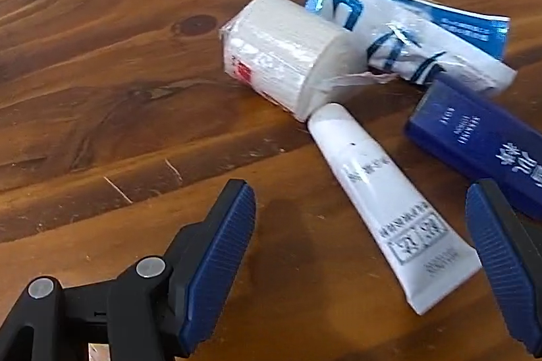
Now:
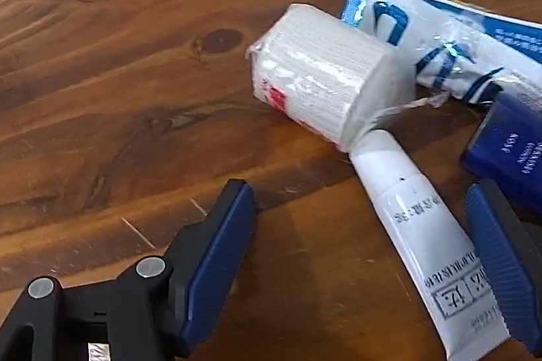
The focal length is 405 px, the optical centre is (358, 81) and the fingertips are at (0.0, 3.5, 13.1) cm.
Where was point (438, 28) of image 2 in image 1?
[388, 16]
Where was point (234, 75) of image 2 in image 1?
[209, 54]
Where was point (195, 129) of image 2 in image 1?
[172, 100]
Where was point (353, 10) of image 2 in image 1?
[315, 0]
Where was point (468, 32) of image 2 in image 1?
[416, 20]
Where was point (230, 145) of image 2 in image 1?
[202, 114]
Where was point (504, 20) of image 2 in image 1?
[450, 11]
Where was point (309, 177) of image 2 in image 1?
[271, 143]
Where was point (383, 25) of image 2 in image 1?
[340, 12]
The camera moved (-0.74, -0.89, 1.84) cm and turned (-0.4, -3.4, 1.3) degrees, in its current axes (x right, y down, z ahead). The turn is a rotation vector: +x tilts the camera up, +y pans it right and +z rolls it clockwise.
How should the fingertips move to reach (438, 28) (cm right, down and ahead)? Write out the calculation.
In image 1: (388, 16)
Lens distortion: small
With the camera's turn undone = (388, 16) rotated by (0.4, 3.4, -1.3) degrees = (411, 12)
Disparity in x = 411 − 438 = -27 px
Pixels from centre = 411 − 358 = 53 px
Depth = (focal length × move right − pixels from centre × move ahead) / disparity = (405 × (-0.74) − 53 × 1.84) / (-27) = (-299.7 − 97.52) / (-27) = -397.22 / (-27) = 14.7 cm
Right of the camera = (x − centre x) × depth / focal length = (438 − 358) × 14.7 / 405 = 2.9 cm
Down from the camera = (y − centre y) × depth / focal length = (28 − 81) × 14.7 / 405 = -1.9 cm
Offset = (right, down, depth) − fingertips = (2.9, -1.9, 14.7) − (0.0, 3.5, 13.1) = (2.9, -5.4, 1.6) cm
Between the fingers? no
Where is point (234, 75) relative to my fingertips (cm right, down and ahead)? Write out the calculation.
In image 1: (209, 54)
Lens distortion: small
With the camera's turn undone = (209, 54) rotated by (0.4, 3.4, -1.3) degrees = (235, 55)
Disparity in y = 55 − 75 = -20 px
Pixels from centre = 55 − 81 = -26 px
Depth = (focal length × move down − pixels from centre × move ahead) / disparity = (405 × (-0.89) − (-26) × 1.84) / (-20) = (-360.45 − (-47.84)) / (-20) = -312.61 / (-20) = 15.6 cm
Right of the camera = (x − centre x) × depth / focal length = (234 − 358) × 15.6 / 405 = -4.8 cm
Down from the camera = (y − centre y) × depth / focal length = (75 − 81) × 15.6 / 405 = -0.2 cm
Offset = (right, down, depth) − fingertips = (-4.8, -0.2, 15.6) − (0.0, 3.5, 13.1) = (-4.8, -3.7, 2.5) cm
Between the fingers? no
